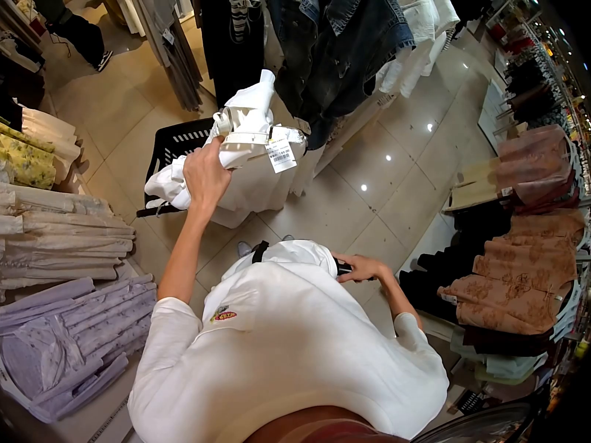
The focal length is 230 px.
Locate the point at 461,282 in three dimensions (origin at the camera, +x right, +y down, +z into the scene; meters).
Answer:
(0.795, 0.295, 0.838)

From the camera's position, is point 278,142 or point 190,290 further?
point 278,142

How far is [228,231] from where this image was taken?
1336 millimetres

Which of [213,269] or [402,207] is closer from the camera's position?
[213,269]

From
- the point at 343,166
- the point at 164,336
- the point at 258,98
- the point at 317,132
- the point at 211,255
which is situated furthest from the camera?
the point at 343,166

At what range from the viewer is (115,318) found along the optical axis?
0.78m

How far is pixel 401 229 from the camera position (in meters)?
1.55

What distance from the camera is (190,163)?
0.36 meters

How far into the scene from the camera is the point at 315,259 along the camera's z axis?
547 millimetres

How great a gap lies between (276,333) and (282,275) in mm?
139

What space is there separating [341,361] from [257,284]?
0.22m

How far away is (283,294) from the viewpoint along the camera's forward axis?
1.152 ft

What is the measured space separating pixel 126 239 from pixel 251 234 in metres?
0.79

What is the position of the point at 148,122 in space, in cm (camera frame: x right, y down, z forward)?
(-108.8, -73.9, 132.2)

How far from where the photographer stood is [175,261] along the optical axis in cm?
35.5

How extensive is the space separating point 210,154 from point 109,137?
1675 millimetres

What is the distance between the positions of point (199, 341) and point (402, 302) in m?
0.42

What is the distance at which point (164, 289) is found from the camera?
1.155ft

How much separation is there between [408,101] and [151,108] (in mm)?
2090

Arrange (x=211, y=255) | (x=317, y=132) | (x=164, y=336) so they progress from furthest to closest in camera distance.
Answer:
1. (x=211, y=255)
2. (x=317, y=132)
3. (x=164, y=336)

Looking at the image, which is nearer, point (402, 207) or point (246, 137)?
point (246, 137)

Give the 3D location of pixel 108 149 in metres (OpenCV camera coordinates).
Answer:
(-1.433, -0.550, 1.247)

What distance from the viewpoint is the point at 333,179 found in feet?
4.92
